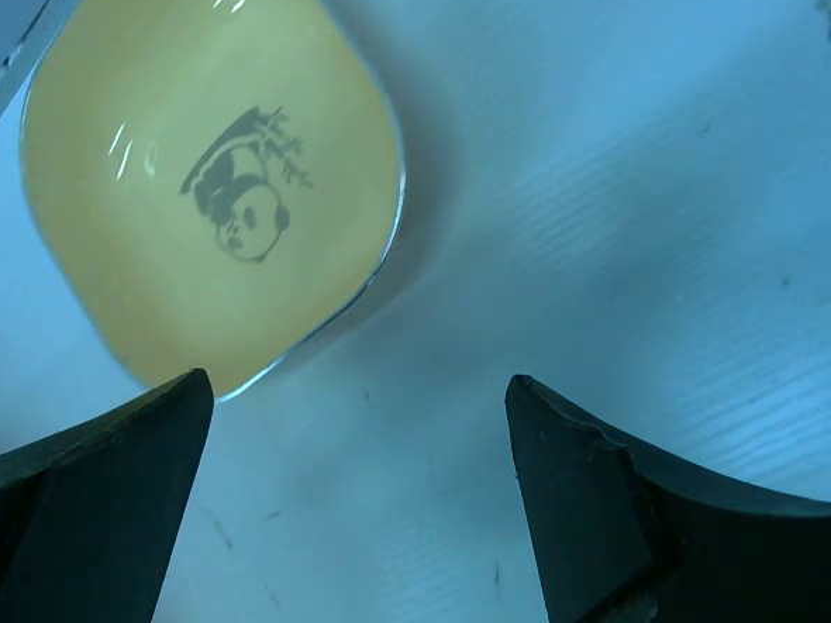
1. How far is the small yellow plate at 211,192 beyond where the jaws currently end, along the gripper axis?
Approximately 9.3 centimetres
2. Is the small yellow plate at 211,192 right of the gripper or left of it?
Left
